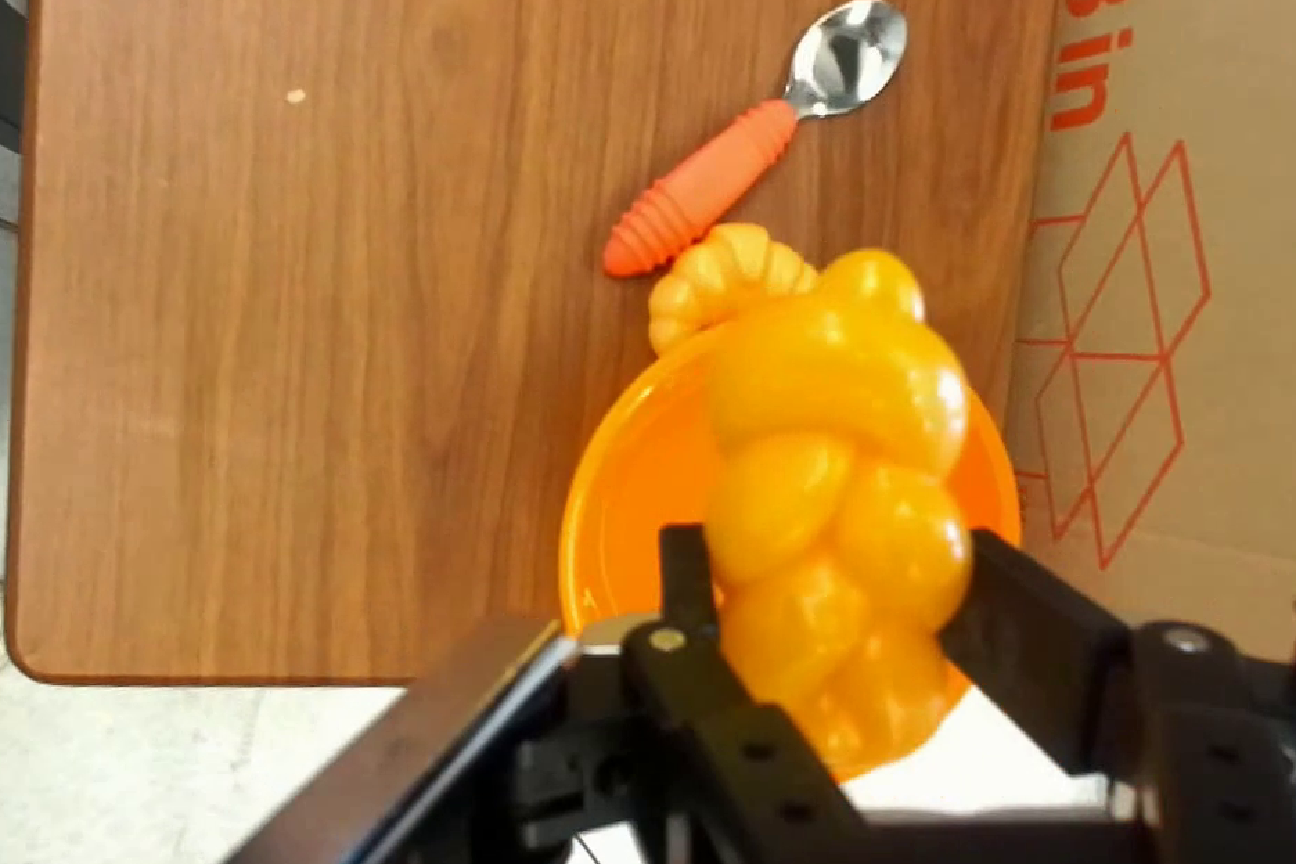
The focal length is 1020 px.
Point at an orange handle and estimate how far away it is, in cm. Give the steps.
Position in the image: (680, 207)
Opposite edges: (607, 272), (792, 108)
Apparent size = sqrt((792 - 607)^2 + (272 - 108)^2) = 247 px
True size: about 8.6 cm
Depth = focal length * true size / apparent size = 1020 * 8.6 / 247 = 35.5 cm
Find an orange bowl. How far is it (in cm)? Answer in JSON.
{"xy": [650, 463], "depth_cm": 33.5}
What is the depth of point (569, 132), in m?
0.340
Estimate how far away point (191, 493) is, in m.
0.324
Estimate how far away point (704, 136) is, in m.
0.352
